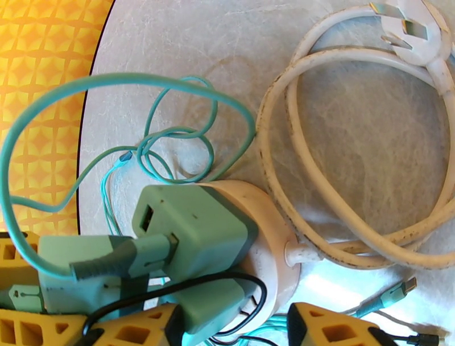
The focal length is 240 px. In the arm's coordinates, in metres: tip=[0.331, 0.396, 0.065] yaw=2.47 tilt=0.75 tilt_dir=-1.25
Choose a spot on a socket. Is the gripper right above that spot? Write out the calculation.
Socket: at (269, 244)
Going straight down, the gripper lands at: (277, 279)
Offset right in the image ≈ -0.004 m
Offset up in the image ≈ 0.018 m
Image right, in the arm's axes = (cos(yaw), sin(yaw)) = (cos(2.47), sin(2.47)) = (-0.783, 0.622)
Image up, in the arm's axes = (-sin(yaw), cos(yaw)) = (-0.622, -0.783)
Move = offset right × image right + offset up × image up = -0.004 × (-0.783, 0.622) + 0.018 × (-0.622, -0.783) = (-0.008, -0.017) m
New position = tip + move = (0.331, 0.396) + (-0.008, -0.017) = (0.323, 0.379) m
Length of the move = √((-0.008)² + (-0.017)²) = 0.019 m
Lined up (within 0.02 m)? 0.019 < 0.02, so yes
